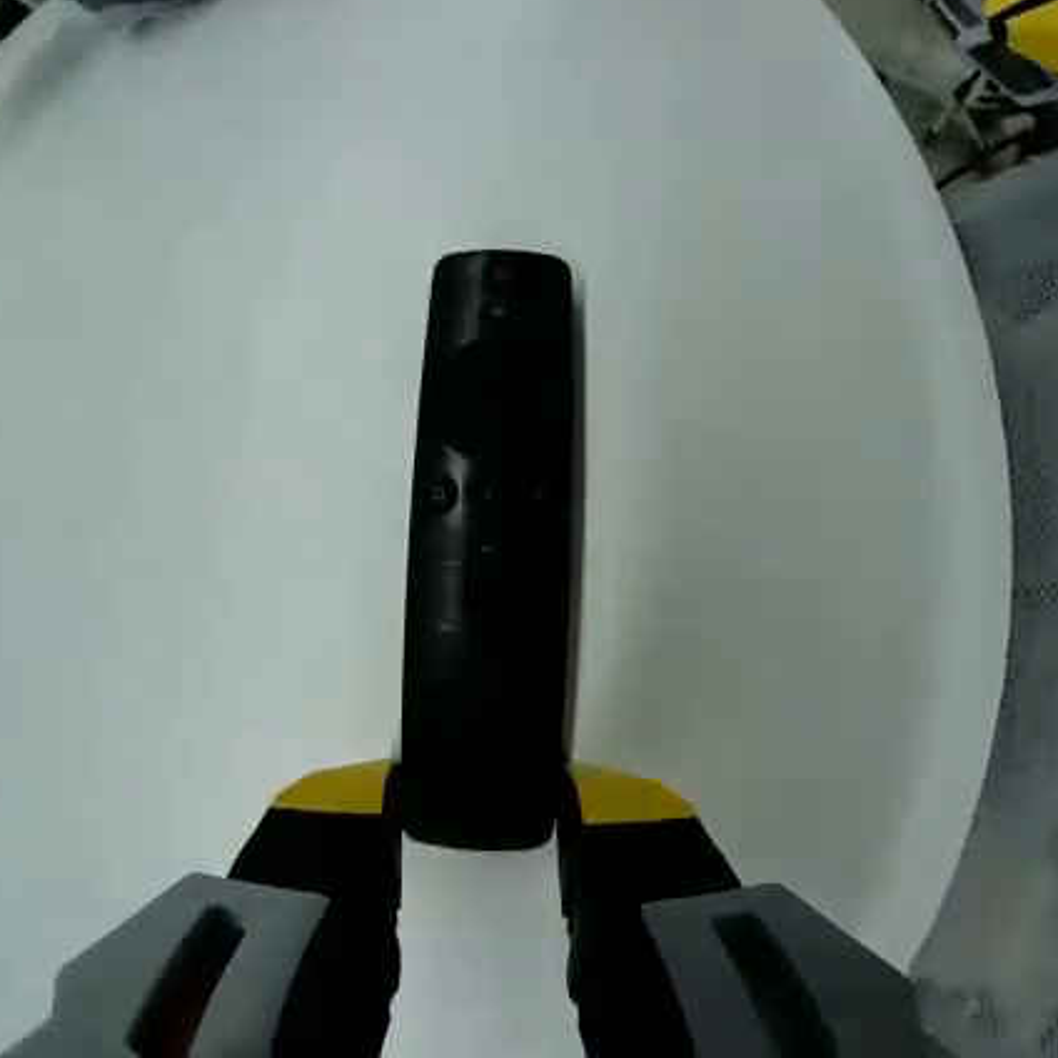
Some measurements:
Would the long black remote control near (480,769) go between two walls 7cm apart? yes
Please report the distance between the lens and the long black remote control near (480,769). Looks like 10.3cm.
